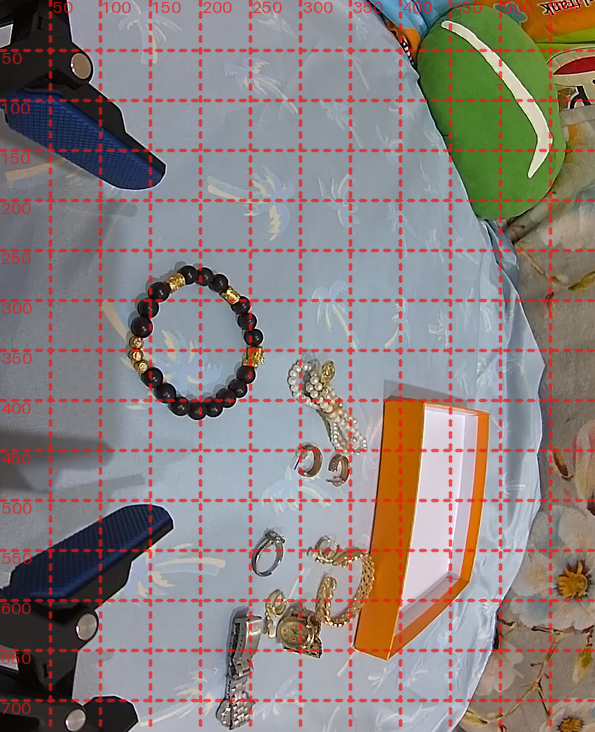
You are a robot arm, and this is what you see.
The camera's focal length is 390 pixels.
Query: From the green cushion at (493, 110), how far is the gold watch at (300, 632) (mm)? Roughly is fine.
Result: 626
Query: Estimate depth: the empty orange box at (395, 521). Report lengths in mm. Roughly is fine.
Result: 254
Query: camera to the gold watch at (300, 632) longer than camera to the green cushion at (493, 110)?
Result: no
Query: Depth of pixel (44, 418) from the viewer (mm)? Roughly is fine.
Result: 110
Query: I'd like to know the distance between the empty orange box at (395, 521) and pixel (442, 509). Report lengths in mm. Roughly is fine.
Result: 149
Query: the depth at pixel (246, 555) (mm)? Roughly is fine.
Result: 175
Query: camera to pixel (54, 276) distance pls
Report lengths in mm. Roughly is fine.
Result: 113
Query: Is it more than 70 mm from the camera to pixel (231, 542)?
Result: yes
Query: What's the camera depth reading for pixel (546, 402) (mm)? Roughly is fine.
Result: 535
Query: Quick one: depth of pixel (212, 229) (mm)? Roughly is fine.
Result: 167
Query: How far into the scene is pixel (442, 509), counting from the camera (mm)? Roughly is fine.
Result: 371
